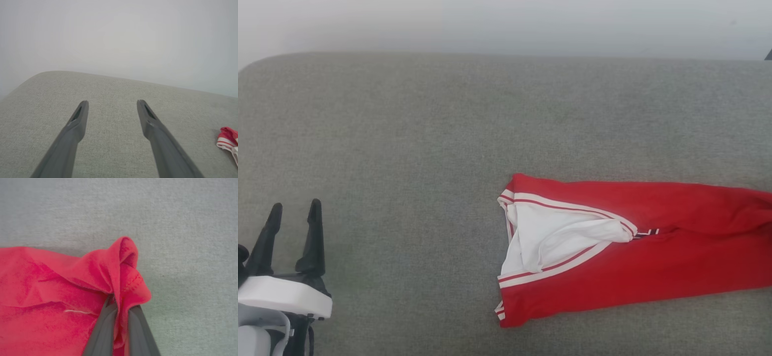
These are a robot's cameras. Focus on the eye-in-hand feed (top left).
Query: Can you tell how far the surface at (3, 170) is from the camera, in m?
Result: 0.146 m
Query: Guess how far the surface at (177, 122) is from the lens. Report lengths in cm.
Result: 25.3 cm
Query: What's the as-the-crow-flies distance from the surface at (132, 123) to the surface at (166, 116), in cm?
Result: 7.8 cm
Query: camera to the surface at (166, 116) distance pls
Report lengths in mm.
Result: 261 mm
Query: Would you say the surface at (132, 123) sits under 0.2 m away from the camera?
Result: No
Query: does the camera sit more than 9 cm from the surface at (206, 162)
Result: Yes
